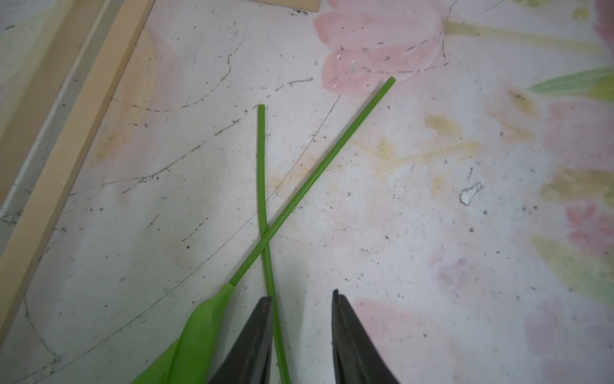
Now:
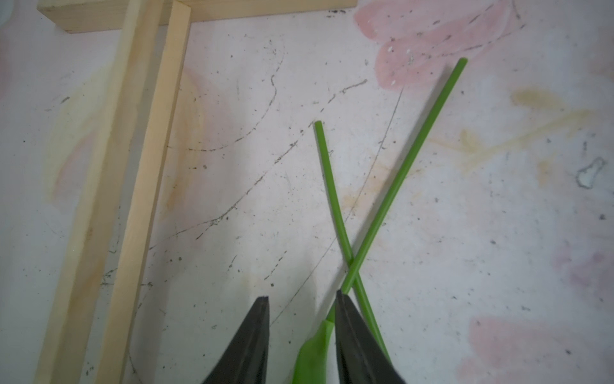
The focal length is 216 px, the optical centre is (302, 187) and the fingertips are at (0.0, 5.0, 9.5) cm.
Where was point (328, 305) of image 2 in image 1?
[234, 272]
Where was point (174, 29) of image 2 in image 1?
out of view
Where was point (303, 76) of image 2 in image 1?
[258, 61]
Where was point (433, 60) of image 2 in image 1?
[371, 75]
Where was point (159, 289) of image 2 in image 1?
[72, 236]
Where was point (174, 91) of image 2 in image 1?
[128, 45]
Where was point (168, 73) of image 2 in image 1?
[125, 26]
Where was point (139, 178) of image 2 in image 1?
[71, 120]
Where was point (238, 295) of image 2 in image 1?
[153, 252]
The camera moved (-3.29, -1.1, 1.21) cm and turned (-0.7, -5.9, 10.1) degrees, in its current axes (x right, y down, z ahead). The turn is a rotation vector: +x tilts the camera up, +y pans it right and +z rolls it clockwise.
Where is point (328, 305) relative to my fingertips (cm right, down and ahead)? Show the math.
Same point in image 1: (234, 272)
Lens distortion: small
Without the rotation = (234, 272) rotated by (0.7, 5.9, -10.1) degrees = (273, 275)
Shift in x = 273 - 328 = -55 px
Pixels from centre = 273 - 302 = -29 px
Depth = (focal length * move right - pixels from centre * move ahead) / shift = (216 * (-3.29) - (-29) * 1.21) / (-55) = (-710.64 - (-35.09)) / (-55) = -675.55 / (-55) = 12.3 cm
Right of the camera ≈ 1.5 cm
Down from the camera ≈ 6.4 cm
Offset = (right, down, depth) - fingertips = (1.5, 6.4, 12.3) - (0.0, 5.0, 9.5) = (1.5, 1.4, 2.8) cm
Between the fingers? no
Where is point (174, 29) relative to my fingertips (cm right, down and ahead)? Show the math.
Same point in image 1: out of view, so can't triangulate
Depth ≈ 15.9 cm
Right of the camera ≈ -9.4 cm
Down from the camera ≈ -10.9 cm
Offset = (right, down, depth) - fingertips = (-9.4, -10.9, 15.9) - (0.0, 5.0, 9.5) = (-9.4, -15.9, 6.4) cm
Between the fingers? no
